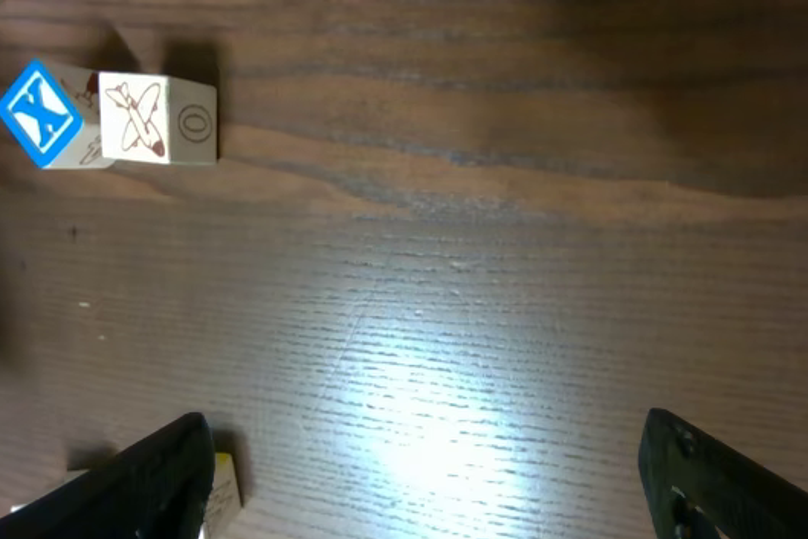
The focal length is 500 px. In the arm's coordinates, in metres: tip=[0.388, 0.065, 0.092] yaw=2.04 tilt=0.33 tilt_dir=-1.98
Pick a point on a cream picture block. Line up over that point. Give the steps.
Cream picture block: at (158, 116)
Spot straight below the gripper: (473, 317)
Error right in the picture ≈ -0.110 m
Error up in the picture ≈ 0.074 m
Picture right, in the arm's axes = (cos(yaw), sin(yaw)) = (cos(2.04), sin(2.04)) = (-0.452, 0.892)
Picture up, in the arm's axes = (-sin(yaw), cos(yaw)) = (-0.892, -0.452)
Move = error right × picture right + error up × picture up = -0.110 × (-0.452, 0.892) + 0.074 × (-0.892, -0.452) = (-0.016, -0.132) m
Goal = tip + move = (0.388, 0.065) + (-0.016, -0.132) = (0.372, -0.067) m
Length of the move = √((-0.016)² + (-0.132)²) = 0.133 m
Lined up before the move (within 0.02 m)? 0.133 ≥ 0.02, so no
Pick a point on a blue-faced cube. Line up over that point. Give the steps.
Blue-faced cube: at (49, 101)
Spot straight below the gripper: (473, 317)
Error right in the picture ≈ -0.156 m
Error up in the picture ≈ 0.080 m
Picture right, in the arm's axes = (cos(yaw), sin(yaw)) = (cos(2.04), sin(2.04)) = (-0.452, 0.892)
Picture up, in the arm's axes = (-sin(yaw), cos(yaw)) = (-0.892, -0.452)
Move = error right × picture right + error up × picture up = -0.156 × (-0.452, 0.892) + 0.080 × (-0.892, -0.452) = (-0.001, -0.175) m
Goal = tip + move = (0.388, 0.065) + (-0.001, -0.175) = (0.387, -0.110) m
Length of the move = √((-0.001)² + (-0.175)²) = 0.175 m
Lined up before the move (within 0.02 m)? 0.175 ≥ 0.02, so no
